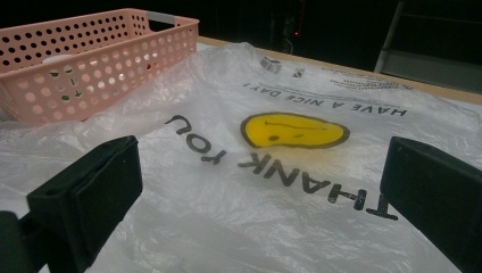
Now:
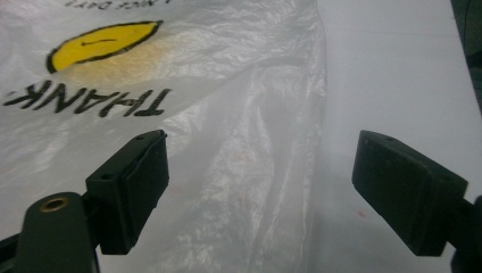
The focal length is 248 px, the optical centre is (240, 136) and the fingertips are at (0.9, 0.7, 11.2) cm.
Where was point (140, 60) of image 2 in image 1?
[339, 158]
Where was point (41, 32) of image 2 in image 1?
[229, 104]
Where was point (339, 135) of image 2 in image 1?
out of view
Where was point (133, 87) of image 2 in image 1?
[340, 180]
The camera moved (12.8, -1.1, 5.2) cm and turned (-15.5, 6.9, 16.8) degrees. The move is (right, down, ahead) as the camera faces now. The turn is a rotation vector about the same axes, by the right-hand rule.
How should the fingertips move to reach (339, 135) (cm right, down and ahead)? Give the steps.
Match in image 1: out of view, so can't triangulate
Depth by eye: about 13.2 cm
Right of the camera = (x - centre x) * depth / focal length = (339 - 240) * 13.2 / 248 = 5.3 cm
Down from the camera = (y - centre y) * depth / focal length = (135 - 136) * 13.2 / 248 = -0.1 cm
From the fingertips = (right, down, depth) - fingertips = (5.3, -0.1, 13.2) - (0.9, 0.7, 11.2) = (4.4, -0.8, 2.0) cm
Would closing now pinch that exact spot? no
